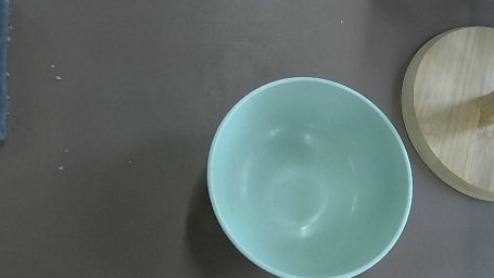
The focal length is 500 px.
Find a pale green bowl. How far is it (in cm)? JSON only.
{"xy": [308, 173], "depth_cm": 36.6}
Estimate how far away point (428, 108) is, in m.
0.399
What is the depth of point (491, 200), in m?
0.397
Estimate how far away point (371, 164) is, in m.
0.351
